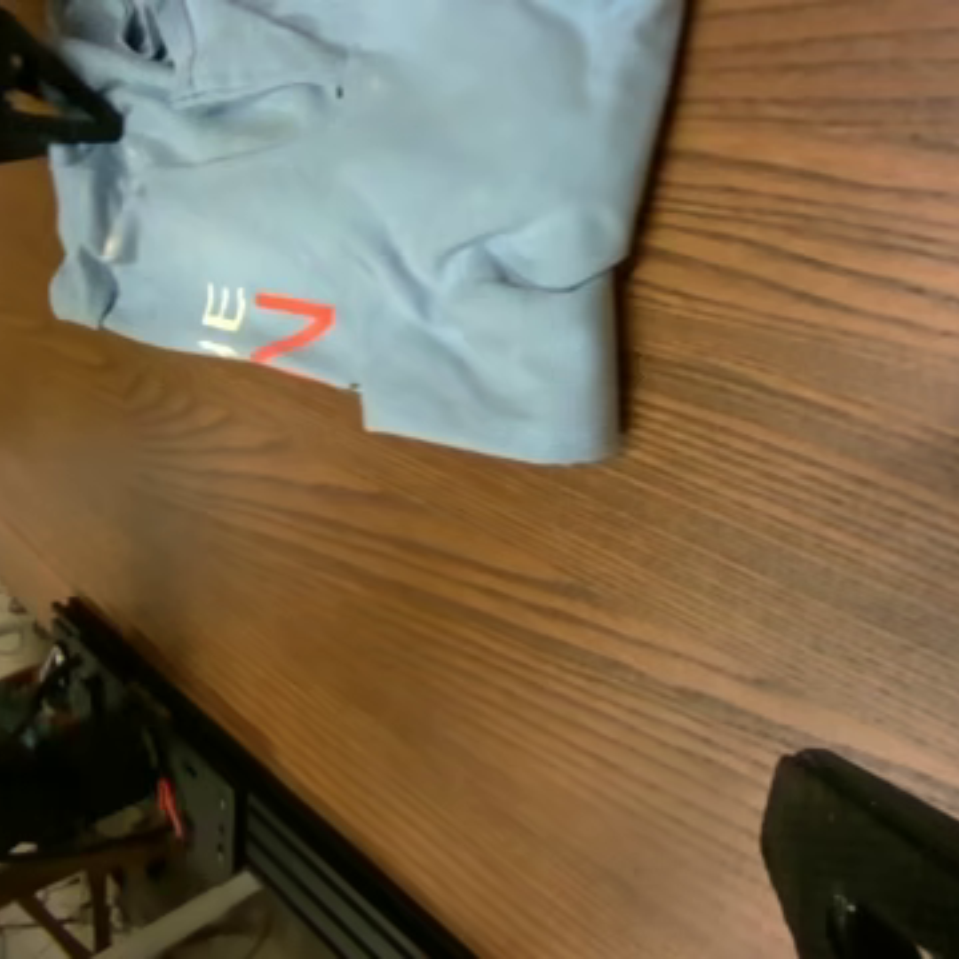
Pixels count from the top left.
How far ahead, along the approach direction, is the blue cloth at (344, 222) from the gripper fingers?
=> 28.6 centimeters.
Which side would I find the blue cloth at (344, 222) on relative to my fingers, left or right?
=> Left.
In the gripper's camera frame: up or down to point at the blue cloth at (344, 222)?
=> Up.
